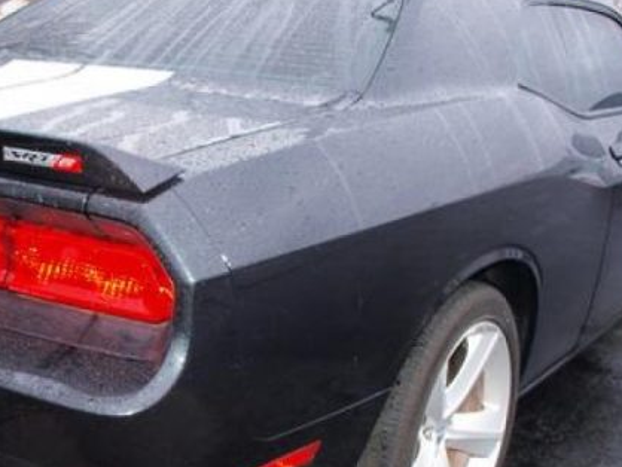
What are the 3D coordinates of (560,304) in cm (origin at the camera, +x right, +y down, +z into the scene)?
(74, 22, 292)

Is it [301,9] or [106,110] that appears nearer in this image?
[106,110]

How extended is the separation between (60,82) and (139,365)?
1.06 metres

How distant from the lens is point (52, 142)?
167 centimetres

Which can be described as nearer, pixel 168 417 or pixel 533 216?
pixel 168 417

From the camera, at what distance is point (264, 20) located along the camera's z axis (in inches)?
107

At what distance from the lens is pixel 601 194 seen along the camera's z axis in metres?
3.03

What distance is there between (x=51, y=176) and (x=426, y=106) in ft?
3.44

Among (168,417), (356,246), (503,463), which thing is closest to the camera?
(168,417)

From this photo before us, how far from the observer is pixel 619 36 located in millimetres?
3834

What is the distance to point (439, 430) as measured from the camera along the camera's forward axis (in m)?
2.41

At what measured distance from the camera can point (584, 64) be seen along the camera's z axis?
3.33m

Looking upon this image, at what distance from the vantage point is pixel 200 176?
5.56 feet

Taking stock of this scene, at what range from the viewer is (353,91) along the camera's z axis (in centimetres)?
233

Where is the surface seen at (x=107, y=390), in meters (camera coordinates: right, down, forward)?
(-0.34, 0.27, 1.57)

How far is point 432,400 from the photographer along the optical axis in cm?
233

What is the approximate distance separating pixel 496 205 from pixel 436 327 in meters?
0.37

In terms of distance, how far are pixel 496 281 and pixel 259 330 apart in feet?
3.48

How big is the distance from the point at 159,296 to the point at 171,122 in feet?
1.65

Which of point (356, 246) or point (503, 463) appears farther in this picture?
point (503, 463)

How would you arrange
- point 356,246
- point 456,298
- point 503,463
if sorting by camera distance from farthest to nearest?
point 503,463 > point 456,298 > point 356,246

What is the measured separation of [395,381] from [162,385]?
721 millimetres

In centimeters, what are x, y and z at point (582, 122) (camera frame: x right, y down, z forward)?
(83, -34, 307)
